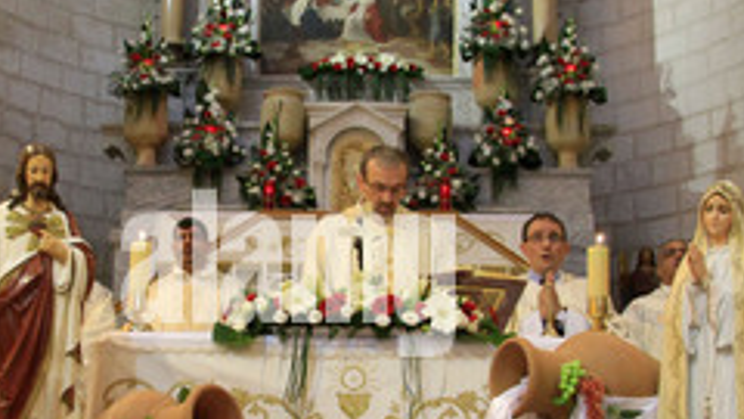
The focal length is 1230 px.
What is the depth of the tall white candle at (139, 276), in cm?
635.5
